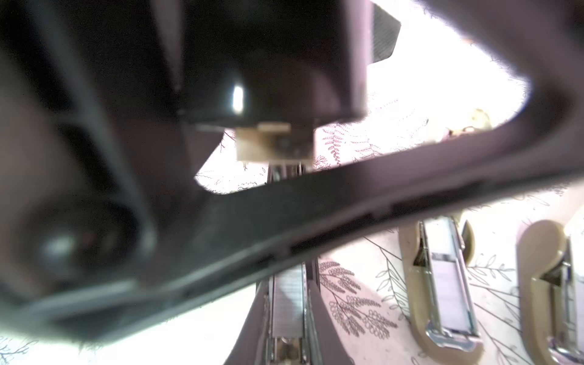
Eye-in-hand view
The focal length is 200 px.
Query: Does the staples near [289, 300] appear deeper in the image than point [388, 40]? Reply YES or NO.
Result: NO
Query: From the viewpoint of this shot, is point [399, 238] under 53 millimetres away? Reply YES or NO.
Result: NO
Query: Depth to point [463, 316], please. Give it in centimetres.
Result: 9.0 centimetres
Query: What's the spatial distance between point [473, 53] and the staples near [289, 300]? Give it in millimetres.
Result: 302 millimetres
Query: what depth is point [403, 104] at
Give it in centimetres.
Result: 19.4 centimetres
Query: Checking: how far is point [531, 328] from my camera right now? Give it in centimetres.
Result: 9.5 centimetres
